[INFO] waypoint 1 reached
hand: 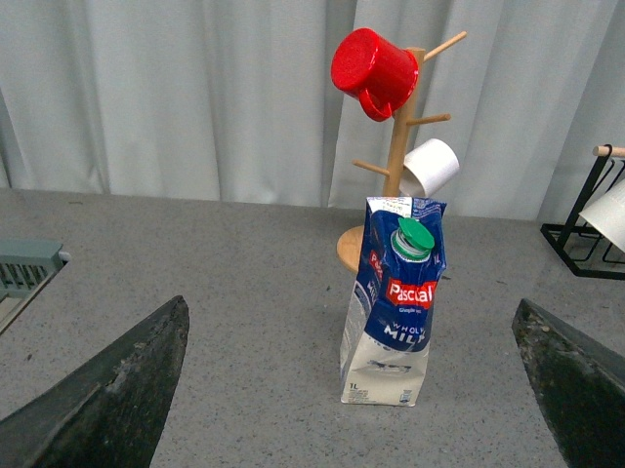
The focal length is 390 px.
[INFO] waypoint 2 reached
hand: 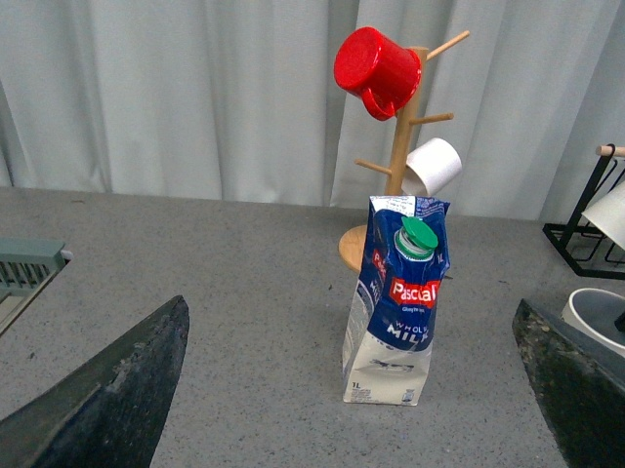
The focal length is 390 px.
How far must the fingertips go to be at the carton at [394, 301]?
Roughly 19.7 cm
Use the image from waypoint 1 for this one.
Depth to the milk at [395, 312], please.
Roughly 29.2 cm
